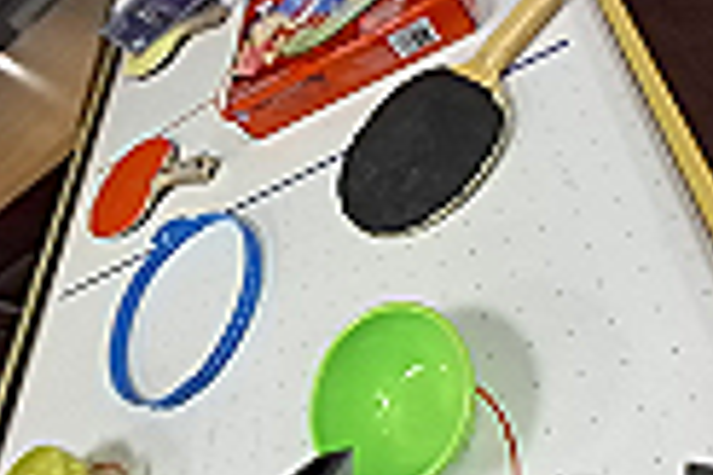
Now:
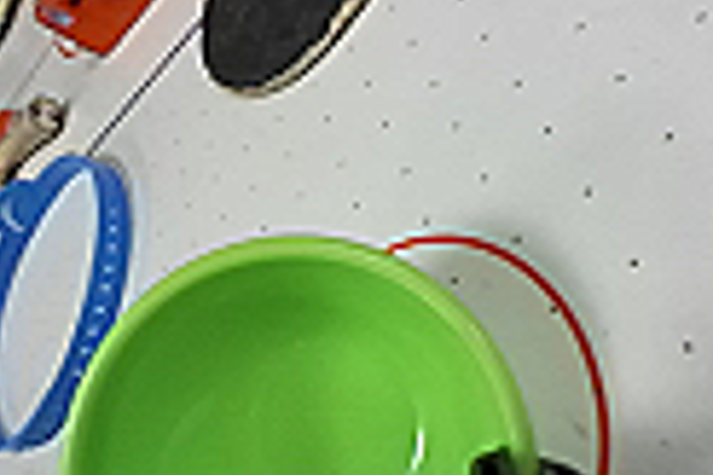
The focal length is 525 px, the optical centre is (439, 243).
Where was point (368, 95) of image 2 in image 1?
[440, 270]
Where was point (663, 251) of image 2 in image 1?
[561, 428]
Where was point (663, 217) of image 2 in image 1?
[565, 411]
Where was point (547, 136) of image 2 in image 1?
[527, 345]
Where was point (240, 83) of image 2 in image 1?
[361, 224]
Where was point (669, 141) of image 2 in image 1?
[579, 375]
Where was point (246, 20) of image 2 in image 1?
[373, 181]
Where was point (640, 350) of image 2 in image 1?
[538, 471]
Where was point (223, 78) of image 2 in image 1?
[349, 213]
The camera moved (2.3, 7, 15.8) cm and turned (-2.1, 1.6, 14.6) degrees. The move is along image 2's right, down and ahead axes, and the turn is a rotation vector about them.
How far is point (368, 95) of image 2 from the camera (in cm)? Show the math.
Match in image 1: (440, 270)
Lens distortion: small
Without the rotation = (440, 270) rotated by (2.1, -1.6, -14.6) degrees = (430, 252)
Disparity in y = 252 − 95 = 157 px
Pixels from centre = 252 − 243 = 9 px
Depth = (focal length × move down − pixels from centre × move ahead) / disparity = (525 × 7 − 9 × 15.8) / 157 = (3675 − 142.2) / 157 = 3532.8 / 157 = 22.5 cm
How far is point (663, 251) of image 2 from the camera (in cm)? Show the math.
Match in image 1: (561, 428)
Lens distortion: small
Without the rotation = (561, 428) rotated by (2.1, -1.6, -14.6) degrees = (584, 372)
Disparity in y = 372 − 251 = 121 px
Pixels from centre = 372 − 243 = 129 px
Depth = (focal length × move down − pixels from centre × move ahead) / disparity = (525 × 7 − 129 × 15.8) / 121 = (3675 − 2038.2) / 121 = 1636.8 / 121 = 13.5 cm
